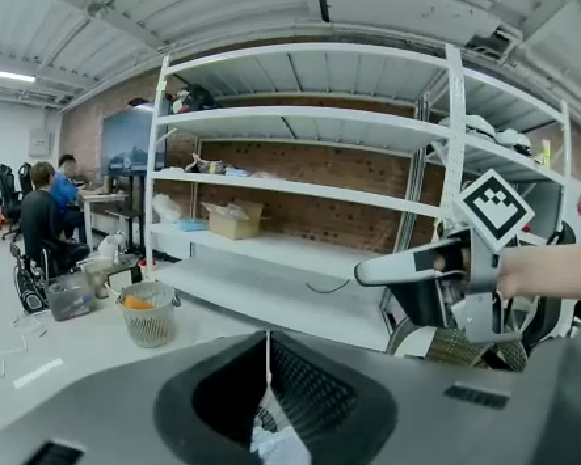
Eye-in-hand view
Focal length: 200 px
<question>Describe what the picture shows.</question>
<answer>A wide-angle view of a workspace with large white metal shelves against a brick wall, two people seated on the left, a basket on the floor, and a gripper device with a square black-and-white marker on the right.</answer>
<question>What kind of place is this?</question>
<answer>It is an indoor workspace with a brick wall, a pale floor and people sitting near a desk.</answer>
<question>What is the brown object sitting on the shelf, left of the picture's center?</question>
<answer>An open cardboard box</answer>
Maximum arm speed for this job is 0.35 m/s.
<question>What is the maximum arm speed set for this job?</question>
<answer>0.35 m/s</answer>
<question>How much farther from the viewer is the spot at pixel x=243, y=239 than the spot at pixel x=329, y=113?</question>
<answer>1.4 feet</answer>
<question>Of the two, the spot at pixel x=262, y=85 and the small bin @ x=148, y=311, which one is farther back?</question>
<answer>The spot at pixel x=262, y=85</answer>
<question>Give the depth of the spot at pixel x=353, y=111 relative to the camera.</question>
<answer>3.0 feet</answer>
